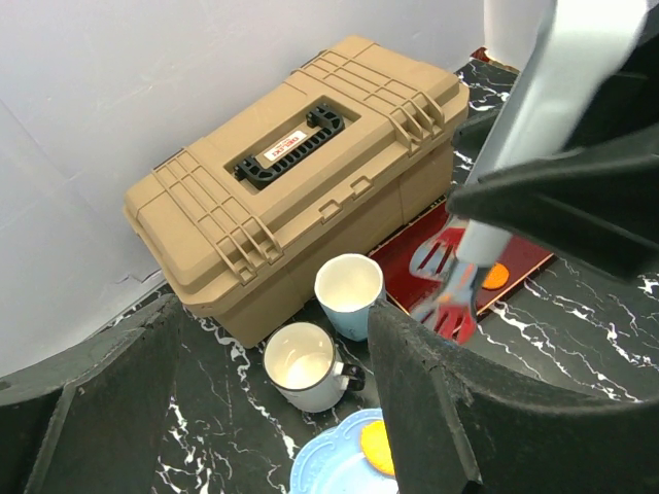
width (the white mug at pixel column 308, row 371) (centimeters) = 7.9
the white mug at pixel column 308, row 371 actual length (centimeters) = 11.4
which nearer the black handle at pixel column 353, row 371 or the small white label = black handle
